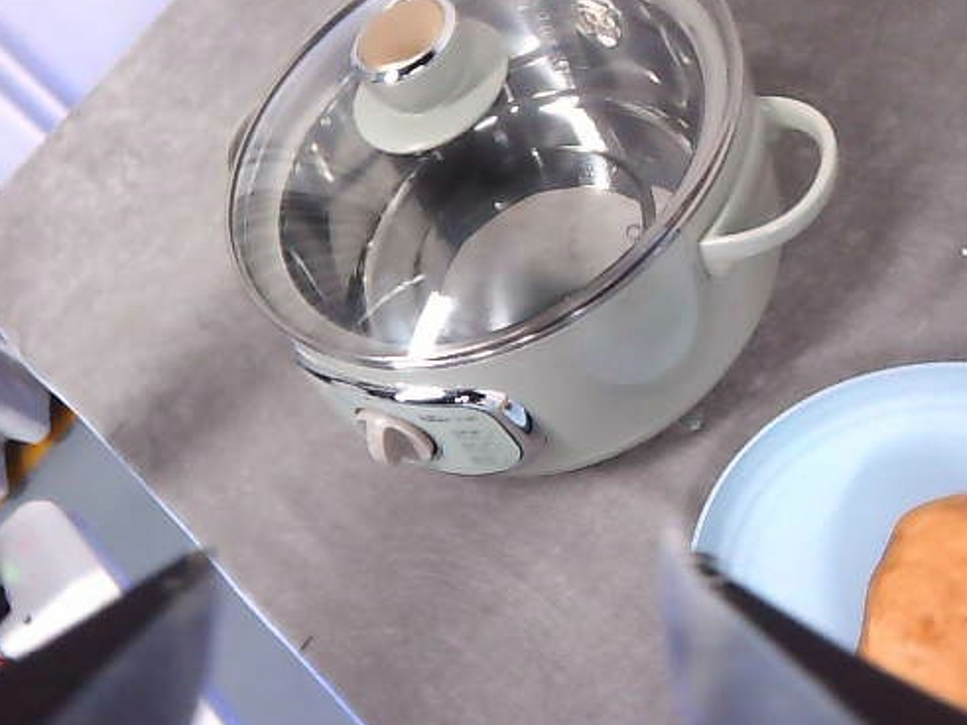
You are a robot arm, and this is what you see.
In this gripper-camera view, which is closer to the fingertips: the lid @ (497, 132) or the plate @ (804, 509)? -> plate
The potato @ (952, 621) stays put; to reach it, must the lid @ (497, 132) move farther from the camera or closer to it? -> closer
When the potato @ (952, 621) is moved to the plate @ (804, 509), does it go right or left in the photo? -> left
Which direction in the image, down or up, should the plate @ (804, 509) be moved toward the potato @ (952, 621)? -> down
